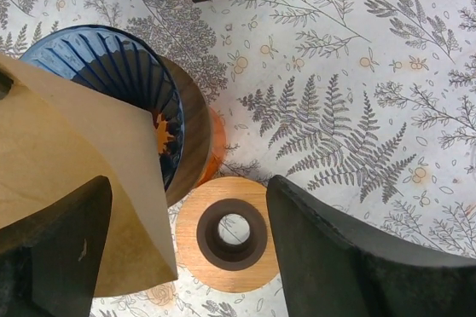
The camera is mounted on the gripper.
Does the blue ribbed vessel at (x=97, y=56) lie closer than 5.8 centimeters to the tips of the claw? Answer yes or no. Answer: No.
